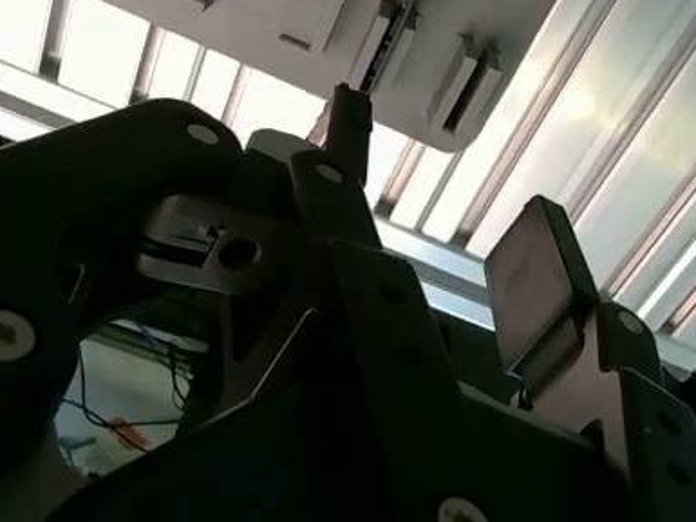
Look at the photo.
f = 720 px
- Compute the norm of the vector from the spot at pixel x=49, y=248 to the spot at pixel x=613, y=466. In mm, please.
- Around 71 mm, point to point.
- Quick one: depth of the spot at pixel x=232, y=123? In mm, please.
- Depth: 323 mm.
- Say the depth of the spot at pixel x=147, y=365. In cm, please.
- About 139.4 cm.
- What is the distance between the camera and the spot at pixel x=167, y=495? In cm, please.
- Roughly 6.6 cm.
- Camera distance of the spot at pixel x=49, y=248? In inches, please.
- Its depth is about 3.2 in.
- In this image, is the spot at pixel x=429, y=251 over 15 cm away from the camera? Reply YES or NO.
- YES.
